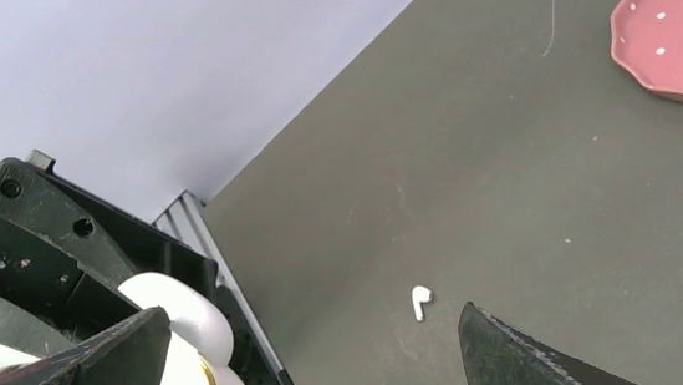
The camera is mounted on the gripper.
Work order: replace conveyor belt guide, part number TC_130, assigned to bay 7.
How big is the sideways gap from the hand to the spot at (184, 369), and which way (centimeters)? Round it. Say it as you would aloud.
left by four centimetres

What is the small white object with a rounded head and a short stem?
It looks like a wireless earbud.

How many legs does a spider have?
Eight legs

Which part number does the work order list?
TC_130

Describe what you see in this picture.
A small white earbud lies on a dull grey surface, with dark gripper fingers, black hardware and glossy white rounded shapes at the lower left, and part of a pink dotted dish at the upper right.

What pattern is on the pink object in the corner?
It has white dots scattered over its pink surface.

